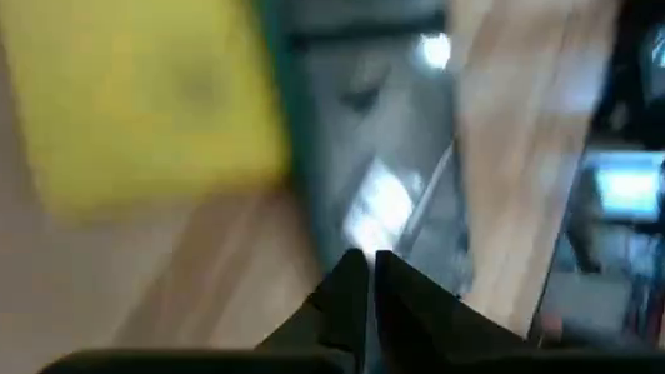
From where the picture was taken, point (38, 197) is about 9.3 cm away.
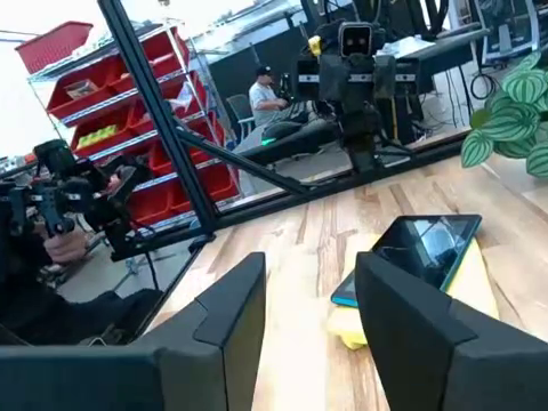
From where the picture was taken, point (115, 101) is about 304.2 cm away.
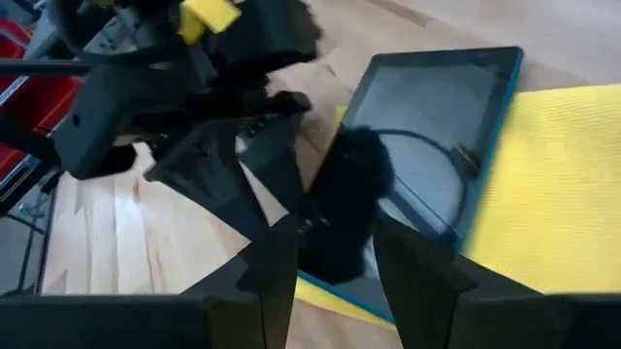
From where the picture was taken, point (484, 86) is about 20.9 cm away.
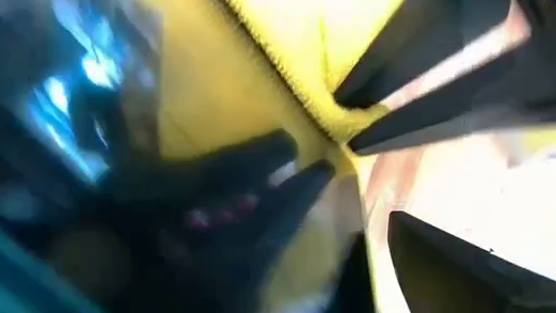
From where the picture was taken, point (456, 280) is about 6.9 cm away.
